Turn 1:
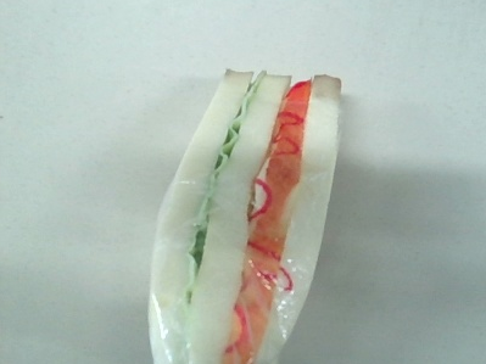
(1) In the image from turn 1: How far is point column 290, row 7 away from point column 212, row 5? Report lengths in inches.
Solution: 1.3 in.
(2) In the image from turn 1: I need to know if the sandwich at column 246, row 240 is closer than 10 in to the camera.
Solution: Yes.
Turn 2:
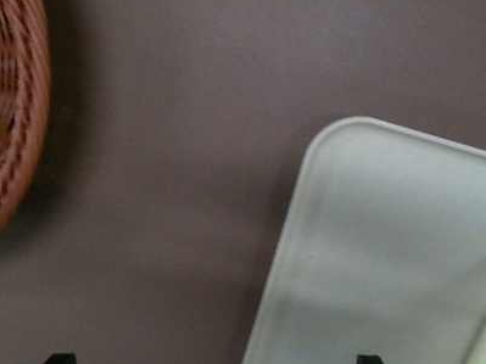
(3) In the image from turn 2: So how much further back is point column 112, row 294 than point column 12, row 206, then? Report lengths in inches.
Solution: 2.3 in.
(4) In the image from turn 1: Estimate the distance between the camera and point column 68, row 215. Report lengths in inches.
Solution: 9.1 in.
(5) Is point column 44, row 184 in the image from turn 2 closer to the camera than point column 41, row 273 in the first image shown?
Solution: No.
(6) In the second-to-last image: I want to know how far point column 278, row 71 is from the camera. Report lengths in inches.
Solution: 8.4 in.
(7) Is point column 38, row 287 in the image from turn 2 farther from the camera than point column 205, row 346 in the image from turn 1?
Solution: Yes.
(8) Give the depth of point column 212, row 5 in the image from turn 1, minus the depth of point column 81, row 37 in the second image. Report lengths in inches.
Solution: -4.2 in.
